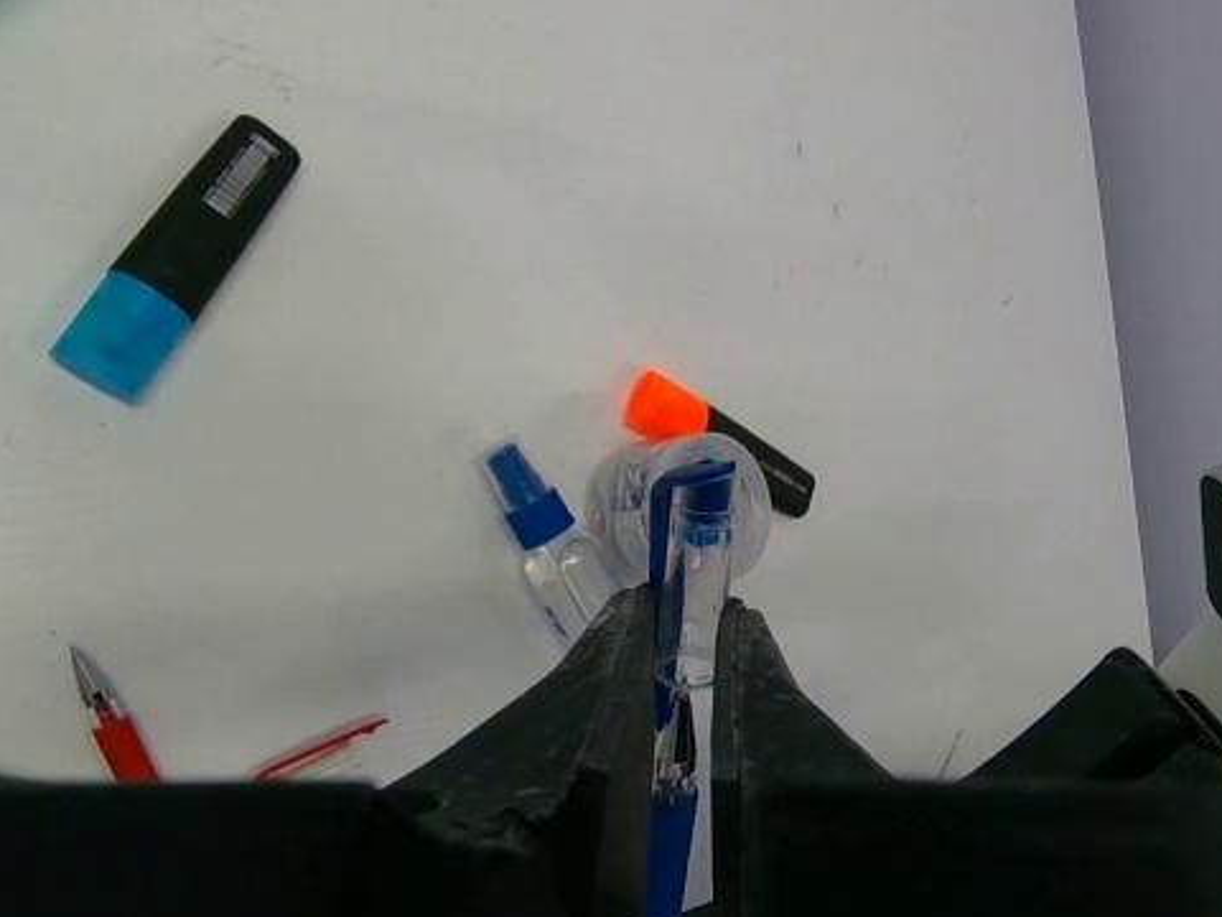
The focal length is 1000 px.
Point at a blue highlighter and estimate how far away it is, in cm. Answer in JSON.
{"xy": [159, 286], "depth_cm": 30.8}
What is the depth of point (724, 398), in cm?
46.8
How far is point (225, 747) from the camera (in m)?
0.323
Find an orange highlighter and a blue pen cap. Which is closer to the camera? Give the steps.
Orange highlighter: at (663, 413), depth ≈ 42.9 cm
Blue pen cap: at (126, 332), depth ≈ 30.2 cm
Depths: 30.2 < 42.9
Closer: blue pen cap
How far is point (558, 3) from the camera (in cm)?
42.9
